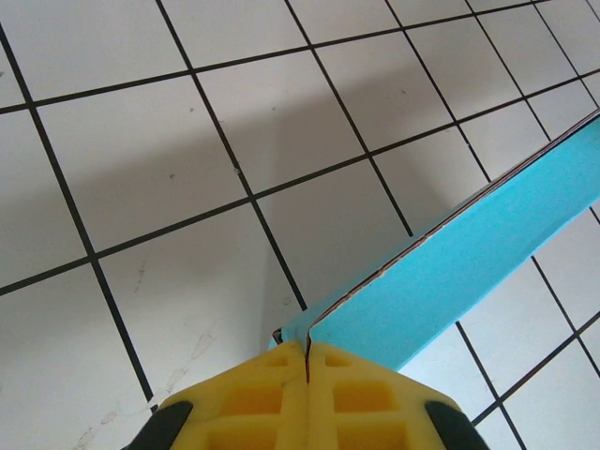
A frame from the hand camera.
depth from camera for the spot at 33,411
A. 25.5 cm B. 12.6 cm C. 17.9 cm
C
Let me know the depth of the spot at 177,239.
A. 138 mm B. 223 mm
B
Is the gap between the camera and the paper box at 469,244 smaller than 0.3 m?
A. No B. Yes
B
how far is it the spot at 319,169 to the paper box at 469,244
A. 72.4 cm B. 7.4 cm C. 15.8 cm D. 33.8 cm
C
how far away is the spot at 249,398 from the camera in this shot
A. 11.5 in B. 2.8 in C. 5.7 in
B
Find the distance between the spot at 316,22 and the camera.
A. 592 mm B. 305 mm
B
